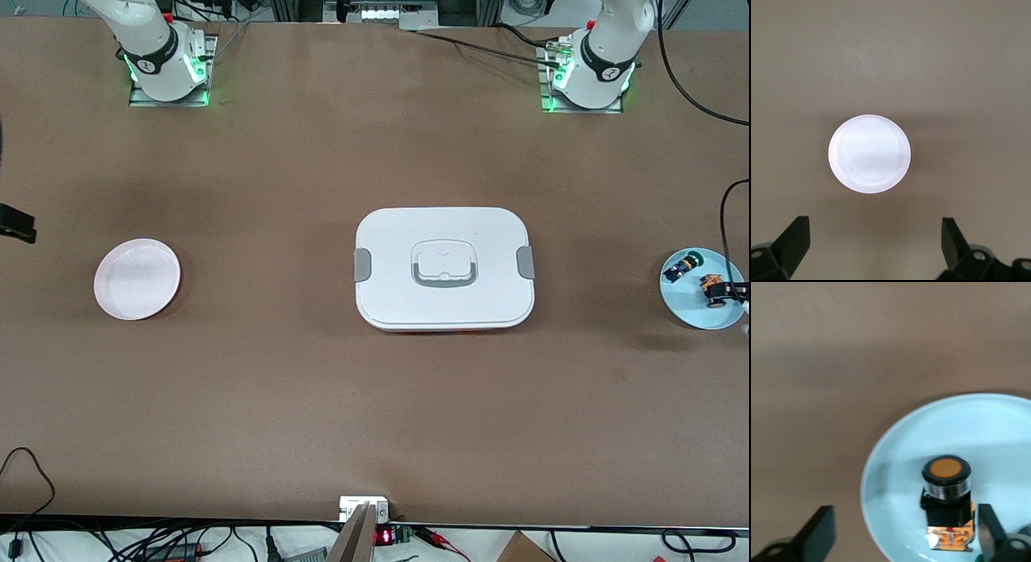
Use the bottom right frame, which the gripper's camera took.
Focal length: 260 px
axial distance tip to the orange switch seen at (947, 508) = 1.7 centimetres
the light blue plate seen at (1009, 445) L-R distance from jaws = right: 7.3 centimetres
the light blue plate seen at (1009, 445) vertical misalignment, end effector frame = up: 3.6 centimetres
